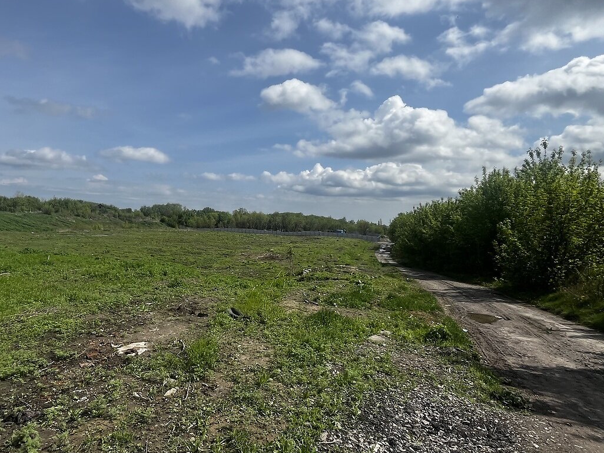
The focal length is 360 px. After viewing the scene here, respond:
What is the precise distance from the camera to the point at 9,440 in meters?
4.61

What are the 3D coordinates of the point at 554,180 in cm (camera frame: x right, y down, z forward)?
(1281, -242, 2092)

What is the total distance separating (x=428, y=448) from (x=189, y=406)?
3658 millimetres

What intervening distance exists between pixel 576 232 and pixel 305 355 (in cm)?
1569

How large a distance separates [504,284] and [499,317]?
28.5 feet

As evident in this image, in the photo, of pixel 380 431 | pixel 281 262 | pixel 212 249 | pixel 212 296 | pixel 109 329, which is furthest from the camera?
pixel 212 249

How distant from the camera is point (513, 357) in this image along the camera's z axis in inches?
392

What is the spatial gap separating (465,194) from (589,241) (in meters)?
14.1

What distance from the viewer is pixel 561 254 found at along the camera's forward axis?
18.8 metres

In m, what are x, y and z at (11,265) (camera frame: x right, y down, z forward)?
(-15.39, 2.08, 17.29)

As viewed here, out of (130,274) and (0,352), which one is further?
(130,274)

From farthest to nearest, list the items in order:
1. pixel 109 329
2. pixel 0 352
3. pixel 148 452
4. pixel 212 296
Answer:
pixel 212 296
pixel 109 329
pixel 0 352
pixel 148 452

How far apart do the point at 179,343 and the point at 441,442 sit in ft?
19.1

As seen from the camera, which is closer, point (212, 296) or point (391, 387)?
point (391, 387)

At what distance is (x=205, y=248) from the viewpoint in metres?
44.4

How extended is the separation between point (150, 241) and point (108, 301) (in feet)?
146

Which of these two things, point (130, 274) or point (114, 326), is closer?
point (114, 326)

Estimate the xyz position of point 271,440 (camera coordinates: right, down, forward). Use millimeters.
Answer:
(-495, 3054, 5281)

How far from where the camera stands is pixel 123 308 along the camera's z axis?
1127cm

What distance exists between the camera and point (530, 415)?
273 inches

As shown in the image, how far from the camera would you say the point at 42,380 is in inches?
248

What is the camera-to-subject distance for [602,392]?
8.14m

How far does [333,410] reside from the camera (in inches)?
247
